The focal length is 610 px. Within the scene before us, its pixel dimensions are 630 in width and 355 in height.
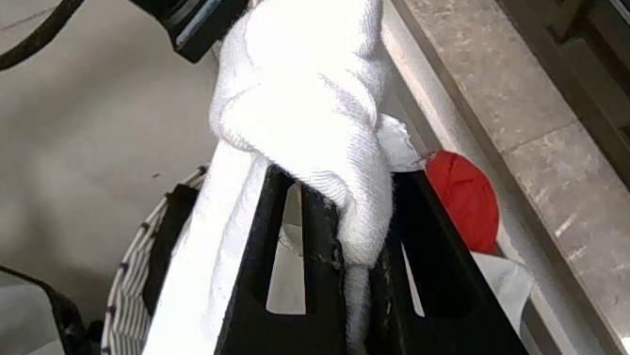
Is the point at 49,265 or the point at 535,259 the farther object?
the point at 49,265

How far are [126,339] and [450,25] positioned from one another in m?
0.49

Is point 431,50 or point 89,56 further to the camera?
point 89,56

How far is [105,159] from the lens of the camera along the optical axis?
985 mm

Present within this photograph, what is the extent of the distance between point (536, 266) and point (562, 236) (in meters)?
0.06

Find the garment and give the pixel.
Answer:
[305,65]

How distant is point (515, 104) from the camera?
0.67 meters

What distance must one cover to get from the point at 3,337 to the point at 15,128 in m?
0.51

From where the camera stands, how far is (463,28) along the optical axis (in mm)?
711

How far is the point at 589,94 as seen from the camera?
603mm

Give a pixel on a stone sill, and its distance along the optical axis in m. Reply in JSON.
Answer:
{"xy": [531, 91], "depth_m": 0.672}

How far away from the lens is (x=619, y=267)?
60.1cm

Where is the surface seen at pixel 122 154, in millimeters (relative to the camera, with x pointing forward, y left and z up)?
(983, 315, 38)

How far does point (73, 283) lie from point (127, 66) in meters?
0.38

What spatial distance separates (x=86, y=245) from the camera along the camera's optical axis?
0.94 meters

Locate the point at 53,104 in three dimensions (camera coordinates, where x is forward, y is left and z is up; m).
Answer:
(1.036, 0.457, 0.127)

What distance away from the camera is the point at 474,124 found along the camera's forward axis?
0.69 meters

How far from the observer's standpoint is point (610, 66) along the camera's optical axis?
1.979ft

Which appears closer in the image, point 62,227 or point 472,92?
point 472,92
